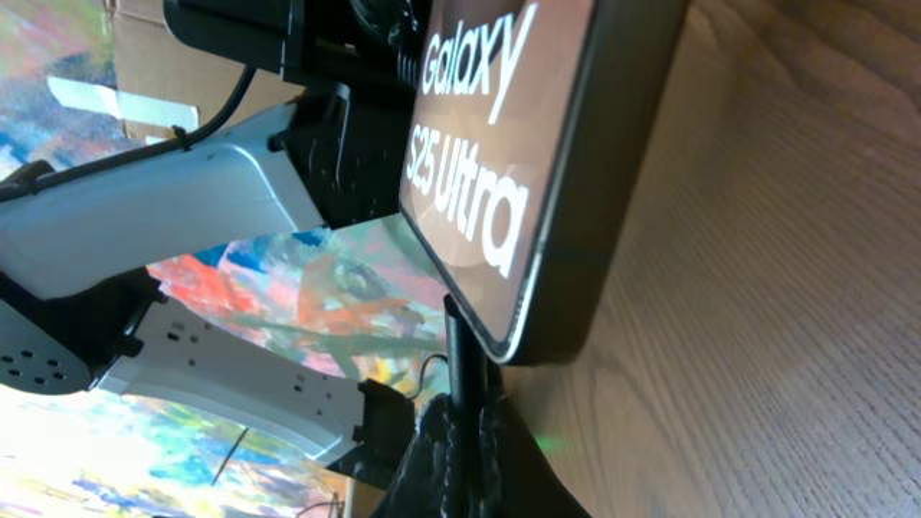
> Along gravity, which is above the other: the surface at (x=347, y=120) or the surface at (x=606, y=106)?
The surface at (x=347, y=120)
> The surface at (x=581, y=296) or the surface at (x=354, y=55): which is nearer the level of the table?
The surface at (x=581, y=296)
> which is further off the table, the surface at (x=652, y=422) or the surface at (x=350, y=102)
The surface at (x=350, y=102)
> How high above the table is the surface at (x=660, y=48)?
~17.6 cm
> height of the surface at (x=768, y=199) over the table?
~0.0 cm
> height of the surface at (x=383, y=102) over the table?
~19.3 cm
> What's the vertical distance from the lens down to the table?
~20.1 cm
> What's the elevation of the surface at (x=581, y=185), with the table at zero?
~18.0 cm
